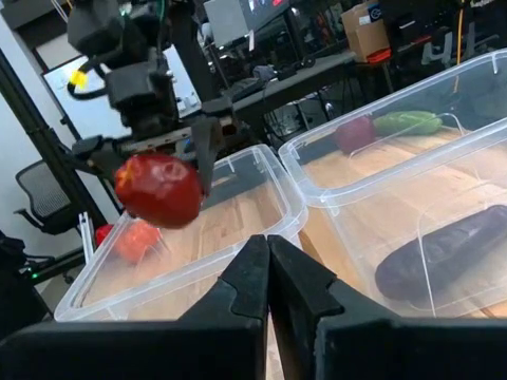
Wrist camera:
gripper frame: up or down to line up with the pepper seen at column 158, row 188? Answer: down
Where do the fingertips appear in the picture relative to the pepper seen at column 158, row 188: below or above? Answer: below
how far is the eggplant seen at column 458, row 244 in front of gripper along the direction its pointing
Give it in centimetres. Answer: 11.1cm
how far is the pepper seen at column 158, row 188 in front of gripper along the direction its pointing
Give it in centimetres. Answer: 20.8cm
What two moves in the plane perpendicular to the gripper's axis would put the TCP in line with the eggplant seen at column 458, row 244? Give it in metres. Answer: right 0.139m, then down 0.061m
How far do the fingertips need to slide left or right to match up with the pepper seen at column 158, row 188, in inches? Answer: left 3.4in
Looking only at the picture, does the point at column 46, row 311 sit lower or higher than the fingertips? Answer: lower
